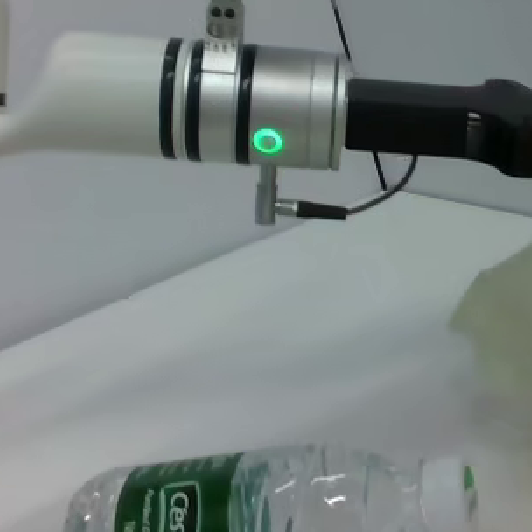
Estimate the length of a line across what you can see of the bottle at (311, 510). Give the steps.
Physical size ≈ 18.0 cm
Endpoints: (69, 510), (475, 510)
Size in the image = 475 − 69 = 406 px
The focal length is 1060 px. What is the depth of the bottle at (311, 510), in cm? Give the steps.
Distance = focal length × physical size ÷ size in the image = 1060 × 18.0 ÷ 406 = 47.0 cm
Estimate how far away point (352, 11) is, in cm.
98.5
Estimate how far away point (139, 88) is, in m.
0.463
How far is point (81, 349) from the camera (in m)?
0.843
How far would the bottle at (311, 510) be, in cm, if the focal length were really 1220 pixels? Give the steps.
Distance = focal length × physical size ÷ size in the image = 1220 × 18.0 ÷ 406 = 54.1 cm
